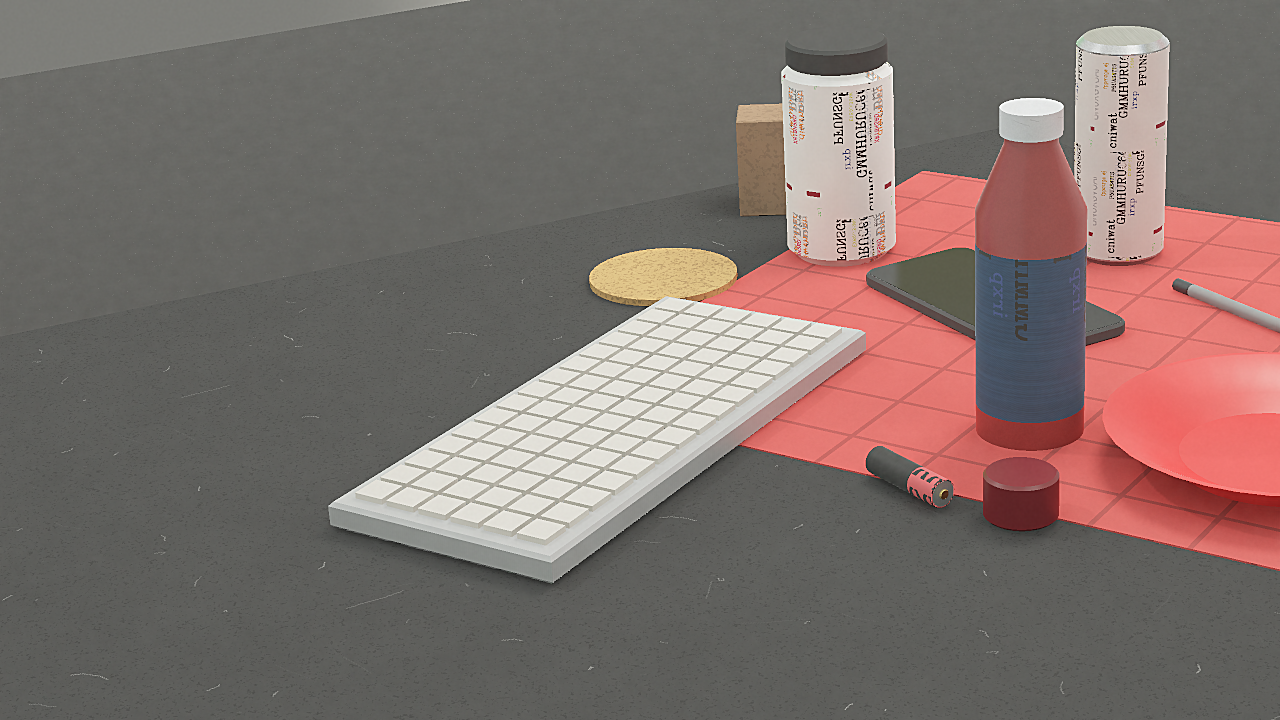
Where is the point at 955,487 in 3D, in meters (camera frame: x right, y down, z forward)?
(0.151, 0.061, 1.101)

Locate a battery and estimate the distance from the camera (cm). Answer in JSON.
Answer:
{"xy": [910, 476], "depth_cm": 108.8}

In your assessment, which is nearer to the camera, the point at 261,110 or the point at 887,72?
the point at 887,72

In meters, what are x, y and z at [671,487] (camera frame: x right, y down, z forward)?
(0.015, 0.061, 1.106)

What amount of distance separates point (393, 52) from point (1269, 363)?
14.738 feet

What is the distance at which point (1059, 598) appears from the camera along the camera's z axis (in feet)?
3.267

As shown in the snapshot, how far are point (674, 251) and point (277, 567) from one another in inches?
17.04

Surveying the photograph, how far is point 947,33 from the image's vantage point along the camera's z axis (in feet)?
17.593

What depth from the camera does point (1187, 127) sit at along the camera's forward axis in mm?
4582

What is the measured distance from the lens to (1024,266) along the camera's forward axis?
109.7 centimetres

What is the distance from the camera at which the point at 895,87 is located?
16.307 ft

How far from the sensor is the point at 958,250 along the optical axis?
138.0 centimetres

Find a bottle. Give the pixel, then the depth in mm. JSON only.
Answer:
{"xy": [1030, 286], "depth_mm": 1100}

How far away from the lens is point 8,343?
4.448 ft

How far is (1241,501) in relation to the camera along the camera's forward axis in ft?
3.503

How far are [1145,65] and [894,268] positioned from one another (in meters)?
0.185

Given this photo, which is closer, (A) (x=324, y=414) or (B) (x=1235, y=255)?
(A) (x=324, y=414)

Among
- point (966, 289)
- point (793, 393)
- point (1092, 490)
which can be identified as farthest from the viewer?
point (966, 289)

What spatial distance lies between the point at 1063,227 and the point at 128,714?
48.4 centimetres
